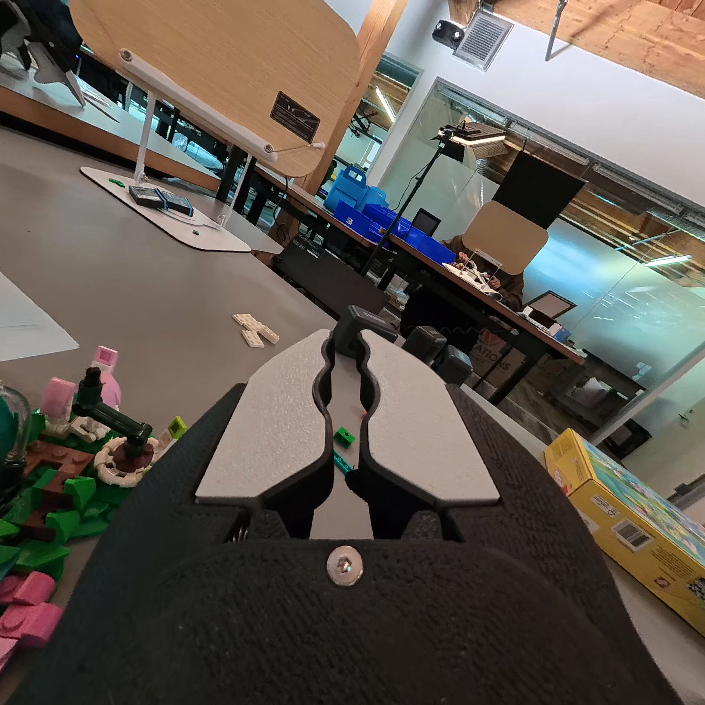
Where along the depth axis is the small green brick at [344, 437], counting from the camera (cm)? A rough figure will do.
26 cm
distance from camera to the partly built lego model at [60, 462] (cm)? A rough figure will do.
13 cm
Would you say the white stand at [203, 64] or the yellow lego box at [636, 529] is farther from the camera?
the white stand
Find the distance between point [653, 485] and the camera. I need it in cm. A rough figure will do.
362 cm
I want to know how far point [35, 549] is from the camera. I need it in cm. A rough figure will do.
11 cm
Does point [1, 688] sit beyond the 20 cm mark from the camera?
no
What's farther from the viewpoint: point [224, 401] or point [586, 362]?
point [586, 362]
